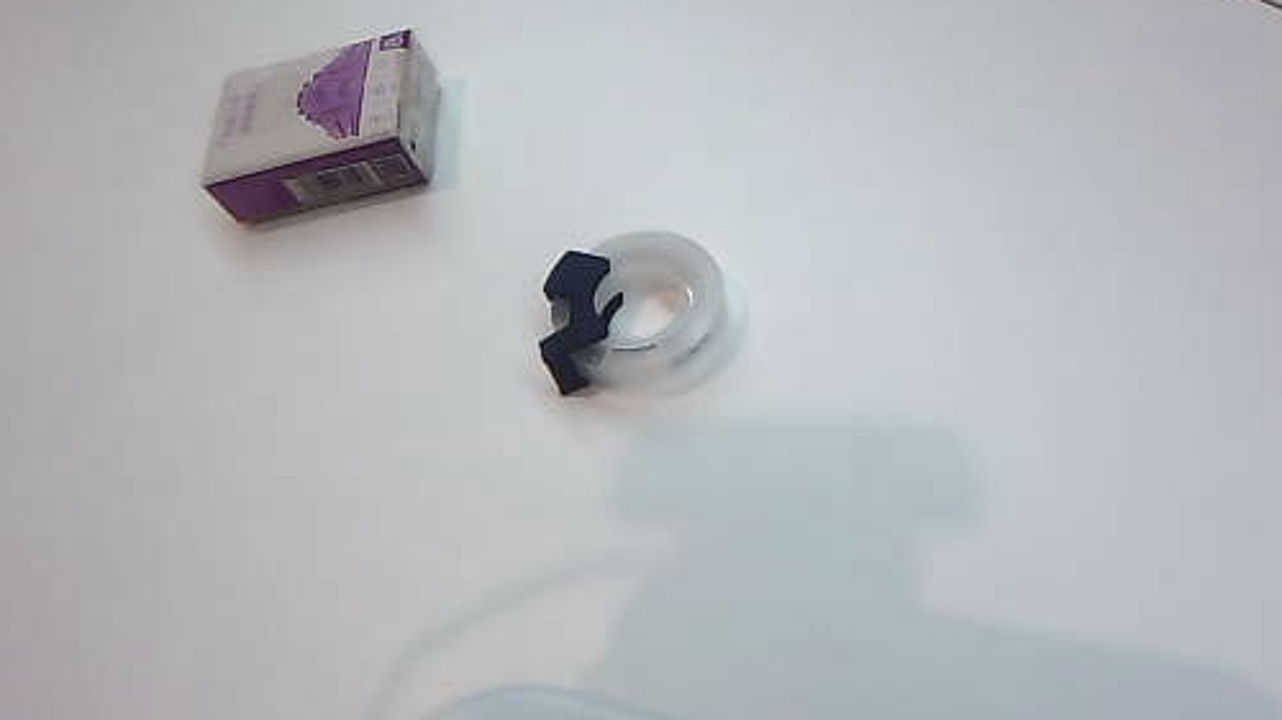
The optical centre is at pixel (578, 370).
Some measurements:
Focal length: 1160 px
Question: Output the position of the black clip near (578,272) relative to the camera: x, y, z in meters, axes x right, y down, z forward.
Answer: (0.000, -0.028, 0.333)

